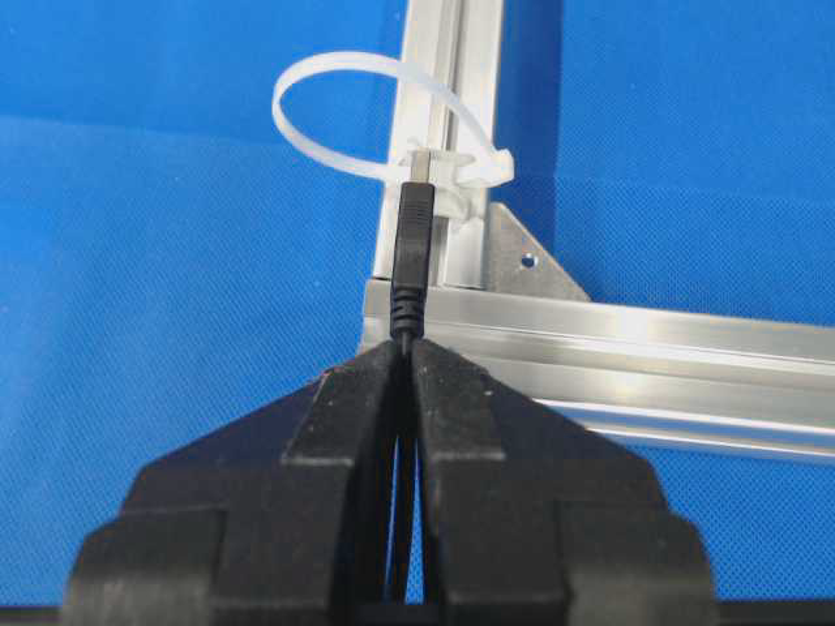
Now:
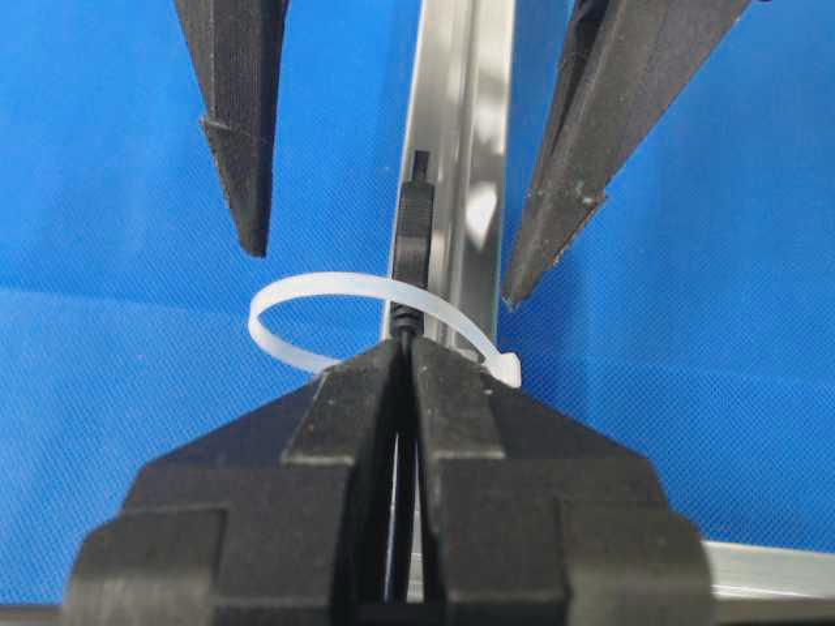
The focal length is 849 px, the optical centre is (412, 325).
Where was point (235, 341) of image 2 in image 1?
[261, 166]
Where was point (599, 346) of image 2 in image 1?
[590, 169]
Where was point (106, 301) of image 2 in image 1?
[145, 133]
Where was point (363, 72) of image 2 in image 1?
out of view
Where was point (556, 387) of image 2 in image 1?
[550, 204]
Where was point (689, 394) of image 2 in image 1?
[670, 209]
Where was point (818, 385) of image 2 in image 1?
[789, 202]
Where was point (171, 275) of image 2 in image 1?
[202, 111]
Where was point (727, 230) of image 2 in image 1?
[710, 69]
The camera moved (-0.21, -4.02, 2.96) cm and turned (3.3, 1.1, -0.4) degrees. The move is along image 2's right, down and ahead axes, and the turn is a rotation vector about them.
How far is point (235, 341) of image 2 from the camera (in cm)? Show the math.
Same point in image 1: (261, 166)
Lens distortion: small
Without the rotation = (261, 166) rotated by (-3.3, -1.1, 0.4) degrees = (247, 215)
Shift in y = 215 − 341 = -126 px
Pixels from centre = 215 − 325 = -110 px
Depth = (focal length × move down − pixels from centre × move ahead) / shift = (849 × (-4.02) − (-110) × 2.96) / (-126) = (-3412.98 − (-325.6)) / (-126) = -3087.38 / (-126) = 24.5 cm
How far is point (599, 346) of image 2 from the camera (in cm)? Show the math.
Same point in image 1: (590, 169)
Lens distortion: small
Without the rotation = (590, 169) rotated by (-3.3, -1.1, 0.4) degrees = (572, 221)
Shift in y = 221 − 346 = -125 px
Pixels from centre = 221 − 325 = -104 px
Depth = (focal length × move down − pixels from centre × move ahead) / shift = (849 × (-4.02) − (-104) × 2.96) / (-125) = (-3412.98 − (-307.84)) / (-125) = -3105.14 / (-125) = 24.8 cm
